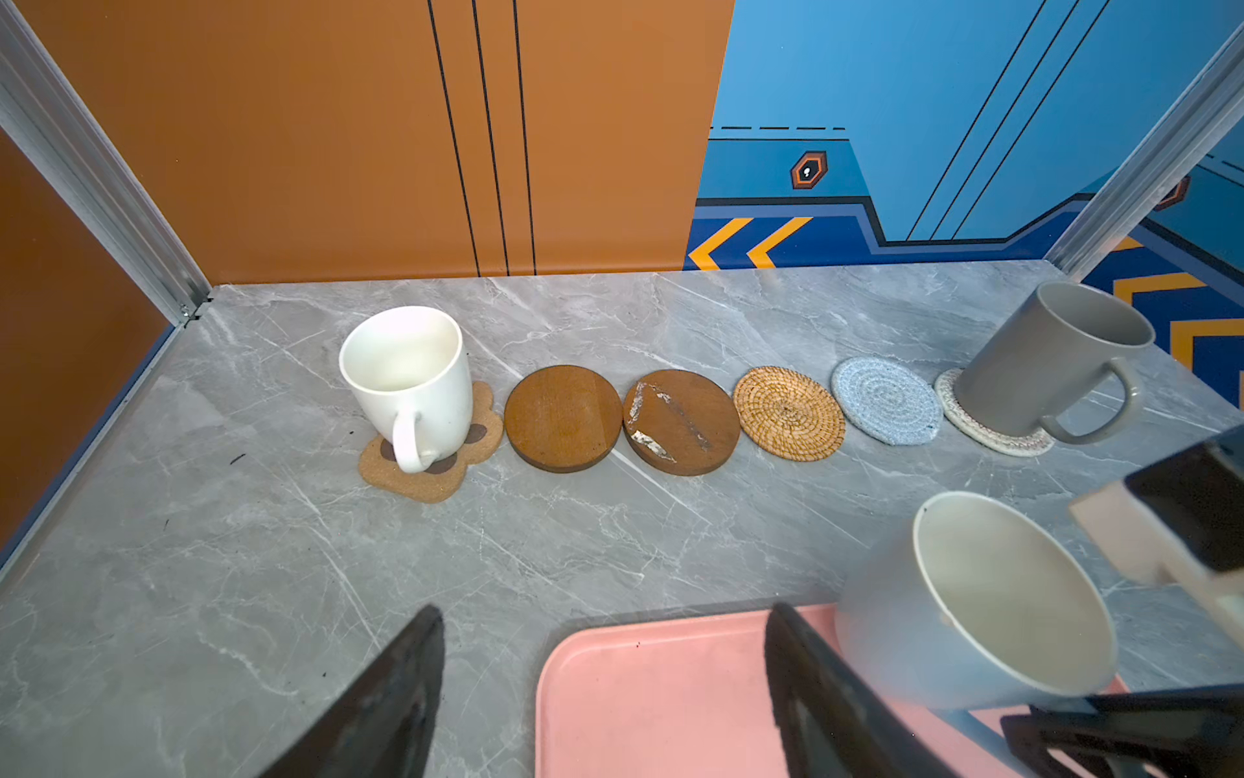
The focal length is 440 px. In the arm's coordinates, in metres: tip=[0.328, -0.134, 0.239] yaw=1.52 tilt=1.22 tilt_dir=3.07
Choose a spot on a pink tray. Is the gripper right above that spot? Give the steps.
Pink tray: pixel (650, 695)
Where the gripper would land: (573, 754)
Error right in the image ≈ 0.047 m
Error up in the image ≈ 0.026 m
Image right, in the arm's axes = (cos(yaw), sin(yaw)) = (cos(1.52), sin(1.52)) = (0.051, 0.999)
Image up, in the arm's axes = (-sin(yaw), cos(yaw)) = (-0.999, 0.051)
Move = error right · image right + error up · image up = 0.047 · (0.051, 0.999) + 0.026 · (-0.999, 0.051) = (-0.024, 0.048) m
New position = tip + move = (0.328, -0.134) + (-0.024, 0.048) = (0.304, -0.086) m
Distance to move = √((-0.024)² + 0.048²) = 0.054 m
Lined up (within 0.02 m)? 0.054 ≥ 0.02, so no
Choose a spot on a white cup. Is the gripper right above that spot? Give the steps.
White cup: pixel (403, 358)
Where the gripper would land: (573, 754)
Error right in the image ≈ -0.147 m
Error up in the image ≈ 0.225 m
Image right, in the arm's axes = (cos(yaw), sin(yaw)) = (cos(1.52), sin(1.52)) = (0.051, 0.999)
Image up, in the arm's axes = (-sin(yaw), cos(yaw)) = (-0.999, 0.051)
Move = error right · image right + error up · image up = -0.147 · (0.051, 0.999) + 0.225 · (-0.999, 0.051) = (-0.232, -0.135) m
New position = tip + move = (0.328, -0.134) + (-0.232, -0.135) = (0.096, -0.269) m
Distance to move = √((-0.232)² + (-0.135)²) = 0.268 m
Lined up (within 0.02 m)? 0.268 ≥ 0.02, so no
